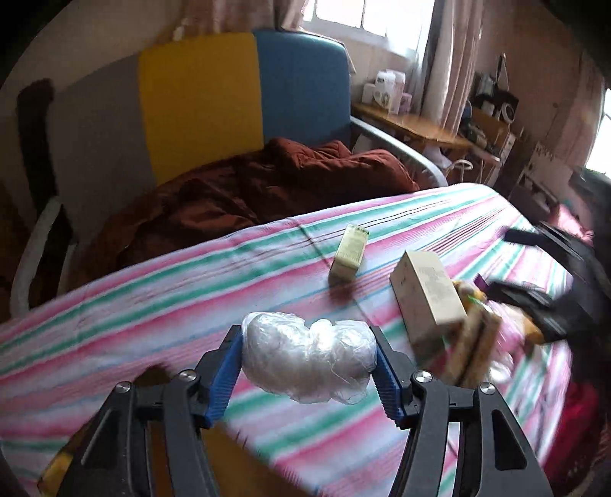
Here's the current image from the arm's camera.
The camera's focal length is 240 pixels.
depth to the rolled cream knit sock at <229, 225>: Not in view
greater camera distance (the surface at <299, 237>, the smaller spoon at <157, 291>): No smaller spoon in view
wooden desk (x, y): <416, 126>
the surface at <358, 212> depth value: 38.0 centimeters
Distance (the surface at <201, 112>, the rust-brown blanket at <267, 179>): 33.0 centimeters
